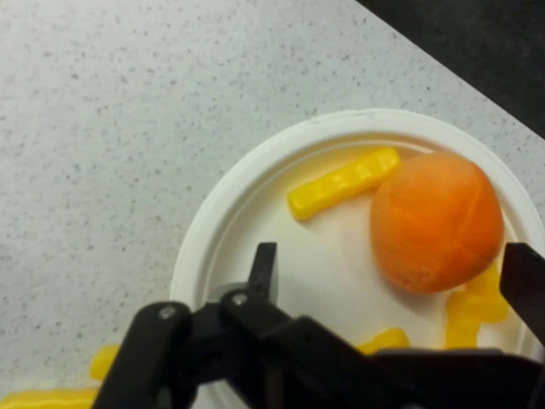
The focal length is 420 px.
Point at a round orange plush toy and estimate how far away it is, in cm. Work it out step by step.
Pixel: (436, 222)
Opposite edges: (418, 156), (451, 288)
Span in the image = √((451 - 418)² + (288 - 156)²) = 136 px
Actual span ≈ 5.3 cm
Depth = focal length × actual span / span in the image = 420 × 5.3 / 136 = 16.4 cm
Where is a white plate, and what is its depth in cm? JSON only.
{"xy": [333, 287], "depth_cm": 19.1}
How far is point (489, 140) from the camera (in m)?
0.203
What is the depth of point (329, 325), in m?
0.192
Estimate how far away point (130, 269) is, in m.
0.182
